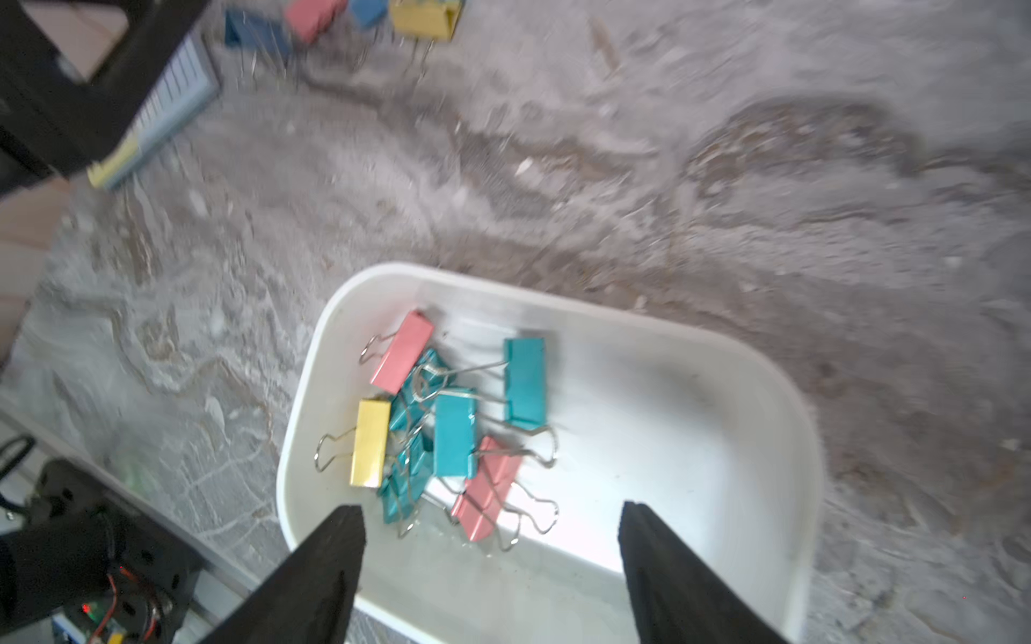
**Question:** what length is the pink clip seen at (481, 502)
[m]
**Answer:** 0.050

